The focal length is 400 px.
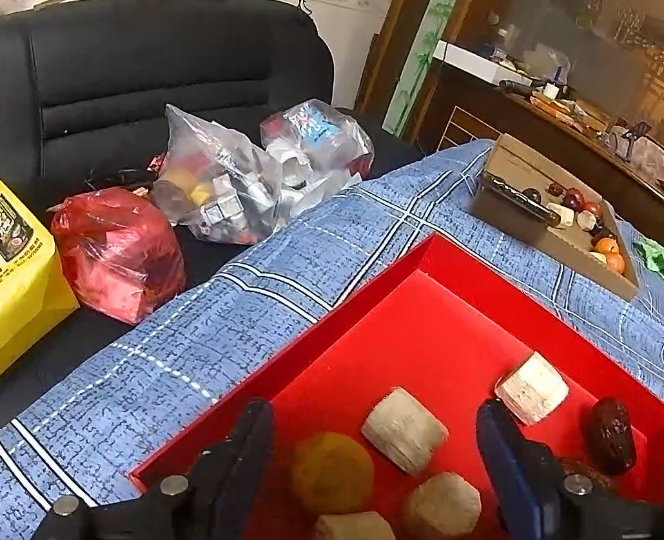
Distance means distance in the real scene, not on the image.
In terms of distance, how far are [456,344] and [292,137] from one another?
0.756 metres

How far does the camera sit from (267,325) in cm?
20.2

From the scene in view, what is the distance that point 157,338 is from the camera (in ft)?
0.591

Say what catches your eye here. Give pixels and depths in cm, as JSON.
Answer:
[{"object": "black sofa", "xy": [120, 73], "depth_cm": 72.3}, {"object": "dull yellow-brown orange", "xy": [333, 473], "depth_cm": 13.2}, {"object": "blue plaid tabletop", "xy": [275, 306], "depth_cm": 21.4}, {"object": "red tray", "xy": [430, 331], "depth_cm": 23.4}]

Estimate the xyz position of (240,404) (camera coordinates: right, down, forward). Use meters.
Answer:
(-0.036, 0.051, 0.143)

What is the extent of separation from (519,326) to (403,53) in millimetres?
1311

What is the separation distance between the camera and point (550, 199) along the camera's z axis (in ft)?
1.693

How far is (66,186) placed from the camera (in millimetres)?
681

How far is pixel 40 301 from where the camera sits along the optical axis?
437 millimetres

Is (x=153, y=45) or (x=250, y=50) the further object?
(x=250, y=50)

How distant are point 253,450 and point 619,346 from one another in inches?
13.82

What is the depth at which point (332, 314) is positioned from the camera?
0.178 metres

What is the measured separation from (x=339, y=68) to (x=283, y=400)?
1508 mm

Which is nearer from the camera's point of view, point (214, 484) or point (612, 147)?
point (214, 484)

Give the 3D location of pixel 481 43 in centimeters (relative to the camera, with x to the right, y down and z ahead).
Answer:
(44.6, -73.0, 104.5)

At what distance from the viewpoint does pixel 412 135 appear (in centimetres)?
123.8

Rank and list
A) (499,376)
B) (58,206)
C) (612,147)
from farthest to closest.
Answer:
(612,147) → (58,206) → (499,376)

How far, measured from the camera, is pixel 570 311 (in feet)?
1.023
